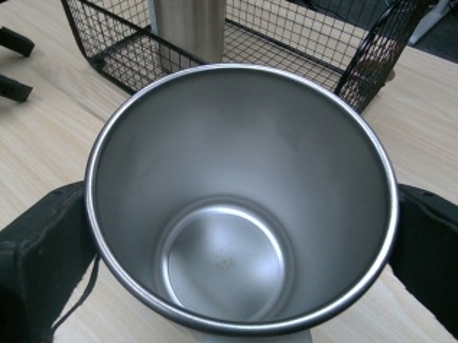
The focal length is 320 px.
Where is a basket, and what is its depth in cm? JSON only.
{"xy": [331, 39], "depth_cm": 46.0}
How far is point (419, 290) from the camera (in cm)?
7.6
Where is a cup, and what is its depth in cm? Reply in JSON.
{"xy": [242, 206], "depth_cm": 13.9}
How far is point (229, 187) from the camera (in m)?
0.137
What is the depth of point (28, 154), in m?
0.334
